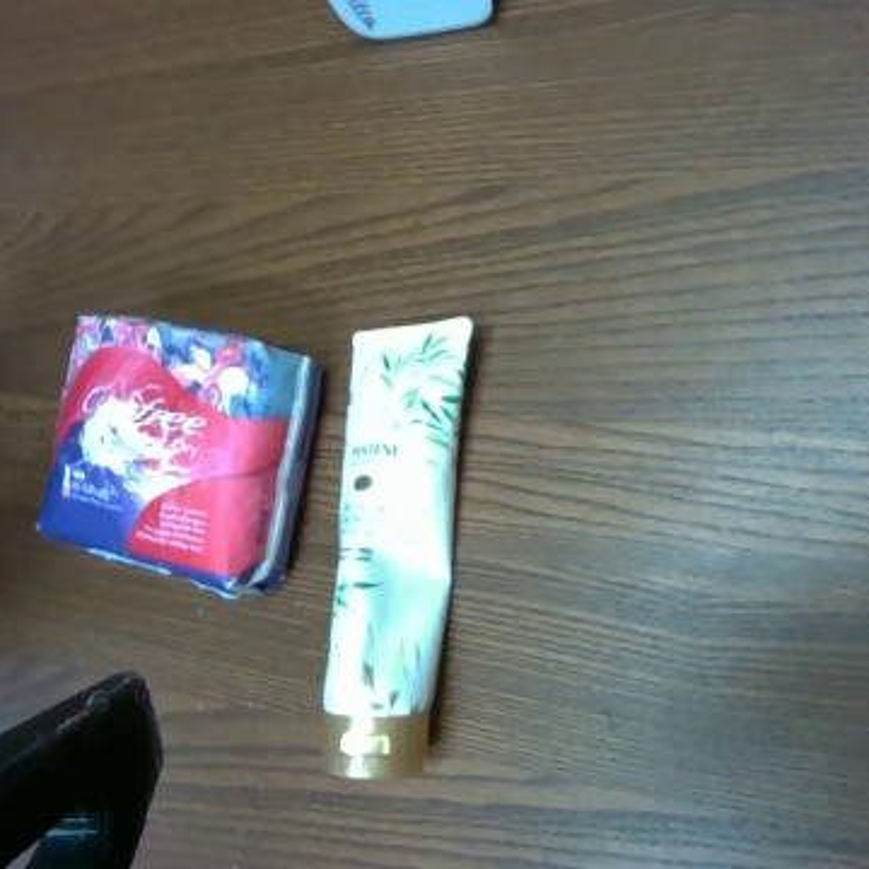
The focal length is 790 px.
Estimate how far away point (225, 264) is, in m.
0.46
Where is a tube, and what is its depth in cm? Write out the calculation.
Location: (411, 358)
Opposite edges: (375, 777), (413, 327)
Size in the image = √((413 - 375)² + (777 - 327)²) = 452 px
True size ≈ 20.8 cm
Distance from the camera = focal length × true size / size in the image = 790 × 20.8 / 452 = 36.4 cm
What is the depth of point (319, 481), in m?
0.42
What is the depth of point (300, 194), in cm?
44.8
